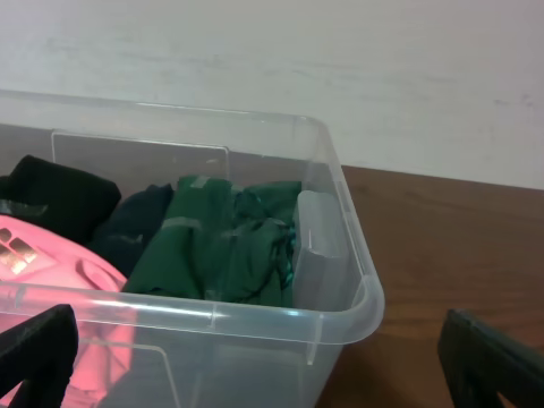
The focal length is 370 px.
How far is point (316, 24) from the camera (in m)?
0.496
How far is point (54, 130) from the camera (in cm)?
38.3
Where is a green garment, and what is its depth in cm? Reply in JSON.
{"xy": [219, 253], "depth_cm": 29.9}
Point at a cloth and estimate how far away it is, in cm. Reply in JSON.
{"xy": [77, 197], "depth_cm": 36.0}
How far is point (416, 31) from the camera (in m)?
0.492
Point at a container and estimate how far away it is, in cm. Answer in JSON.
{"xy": [227, 355], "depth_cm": 17.2}
